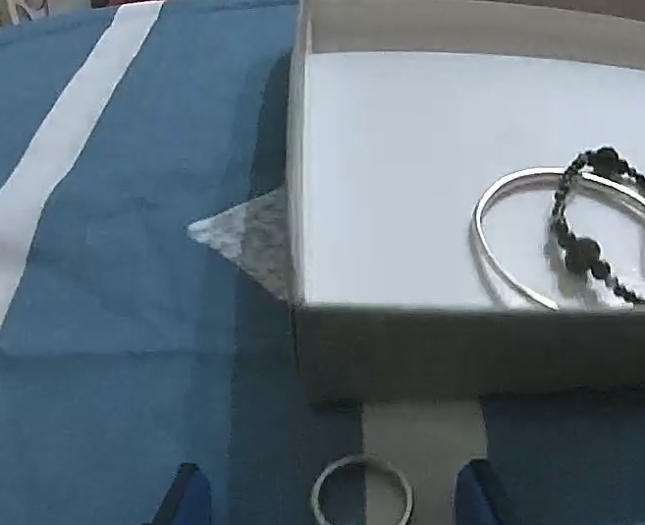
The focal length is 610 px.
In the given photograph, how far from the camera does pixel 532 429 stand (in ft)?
0.42

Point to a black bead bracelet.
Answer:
[573, 220]

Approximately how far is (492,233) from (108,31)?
0.24 metres

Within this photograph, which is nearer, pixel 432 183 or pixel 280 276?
pixel 280 276

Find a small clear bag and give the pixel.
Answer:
(249, 239)

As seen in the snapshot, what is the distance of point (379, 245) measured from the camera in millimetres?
173

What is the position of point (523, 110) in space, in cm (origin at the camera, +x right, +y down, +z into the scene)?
(7.9, -6.2, 22.6)

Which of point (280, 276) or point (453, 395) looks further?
point (280, 276)

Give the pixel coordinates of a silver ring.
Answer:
[361, 502]

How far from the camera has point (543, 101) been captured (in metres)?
0.23

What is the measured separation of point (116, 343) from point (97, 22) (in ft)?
0.80

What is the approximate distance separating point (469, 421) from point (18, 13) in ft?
5.30

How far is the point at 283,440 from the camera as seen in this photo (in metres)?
0.13

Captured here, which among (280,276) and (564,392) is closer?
(564,392)

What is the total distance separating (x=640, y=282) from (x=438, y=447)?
3.27 inches

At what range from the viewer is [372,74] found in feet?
0.81

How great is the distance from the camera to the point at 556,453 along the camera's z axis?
125mm

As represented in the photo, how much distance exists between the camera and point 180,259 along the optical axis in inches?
6.81

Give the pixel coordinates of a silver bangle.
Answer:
(500, 239)

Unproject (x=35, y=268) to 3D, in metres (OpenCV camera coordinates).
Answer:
(-0.089, 0.000, 0.173)

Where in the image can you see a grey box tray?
[632,348]

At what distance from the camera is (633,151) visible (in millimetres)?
209
